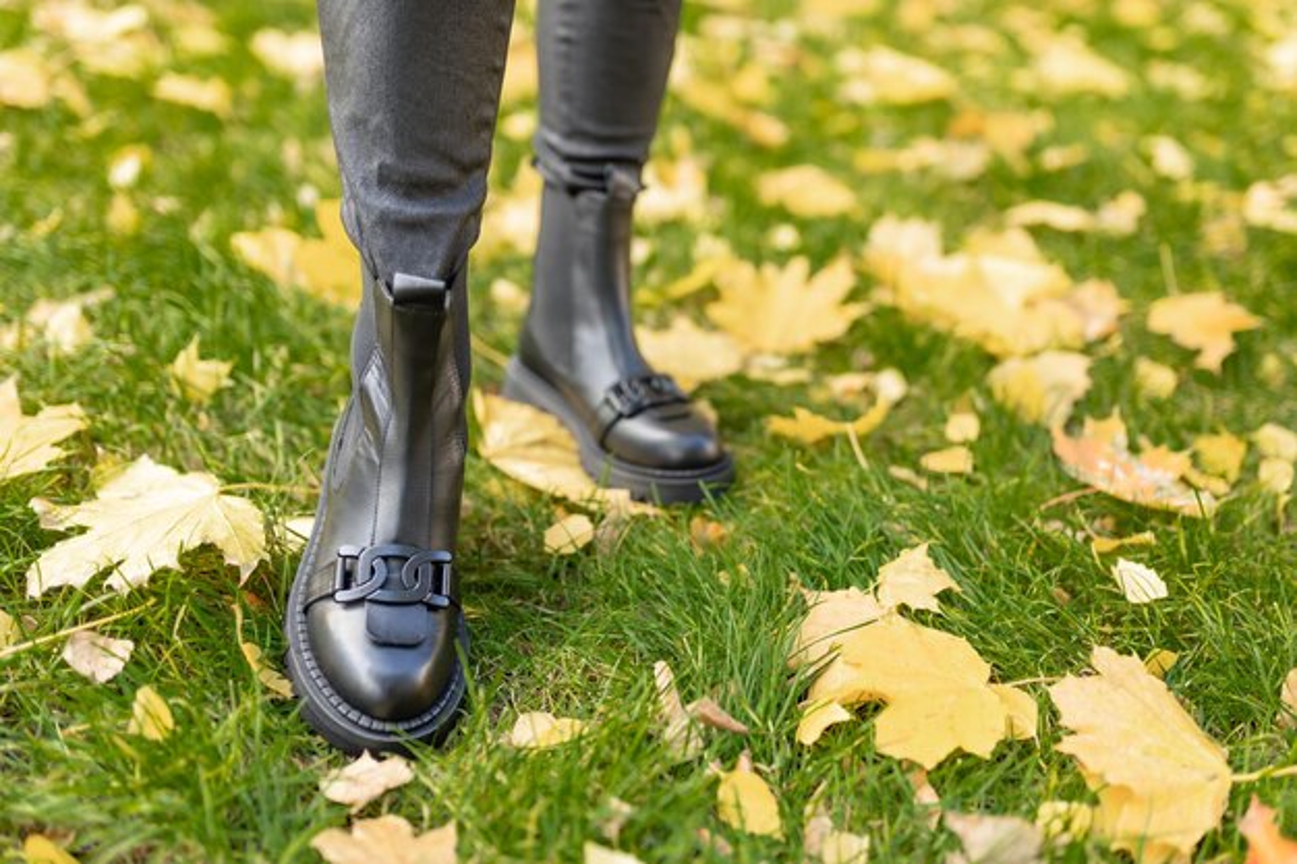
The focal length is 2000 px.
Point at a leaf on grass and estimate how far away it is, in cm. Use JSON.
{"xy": [146, 529], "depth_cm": 119.8}
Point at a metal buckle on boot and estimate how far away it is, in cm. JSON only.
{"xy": [382, 568], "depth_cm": 116.1}
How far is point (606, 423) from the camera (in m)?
1.429
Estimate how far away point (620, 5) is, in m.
1.359
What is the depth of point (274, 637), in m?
1.205
